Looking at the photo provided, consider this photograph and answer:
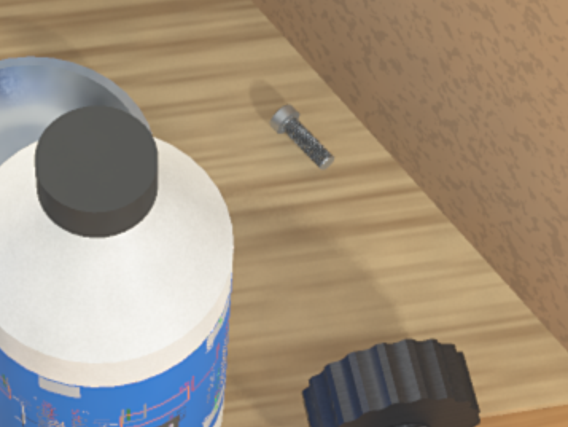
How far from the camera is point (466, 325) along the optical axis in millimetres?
741

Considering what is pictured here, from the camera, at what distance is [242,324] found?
738 mm

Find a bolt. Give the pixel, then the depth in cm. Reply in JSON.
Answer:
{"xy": [301, 136], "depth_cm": 76.3}

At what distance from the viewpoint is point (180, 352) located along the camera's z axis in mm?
634

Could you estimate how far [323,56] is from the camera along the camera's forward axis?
30.32 inches

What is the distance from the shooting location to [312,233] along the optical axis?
75.4 cm

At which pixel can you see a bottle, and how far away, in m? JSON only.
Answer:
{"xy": [101, 311], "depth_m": 0.617}

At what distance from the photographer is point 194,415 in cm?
67.7
